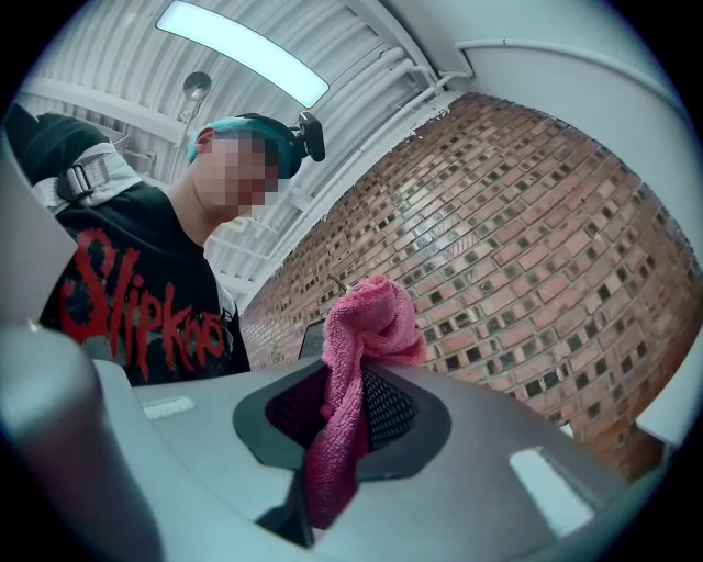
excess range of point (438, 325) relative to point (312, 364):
463 mm
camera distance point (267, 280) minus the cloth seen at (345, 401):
1832 mm
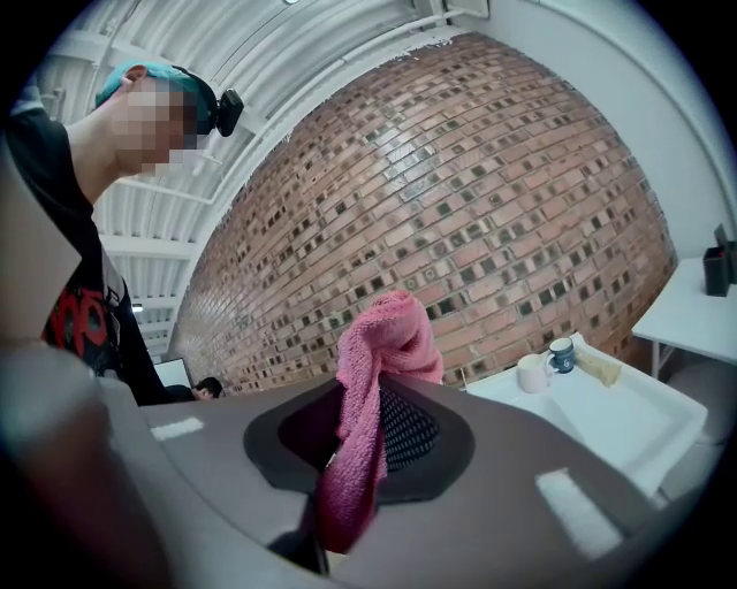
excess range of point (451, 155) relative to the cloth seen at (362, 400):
428 mm
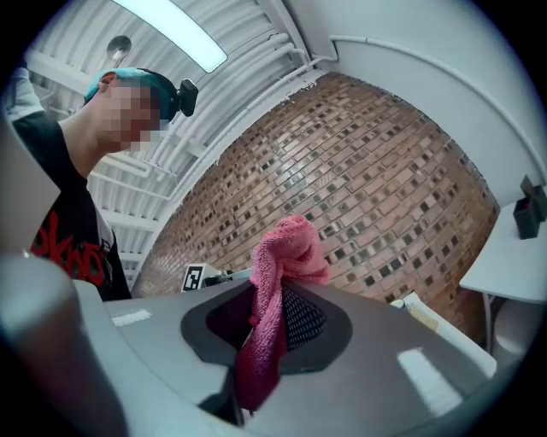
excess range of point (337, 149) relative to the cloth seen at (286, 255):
568 mm
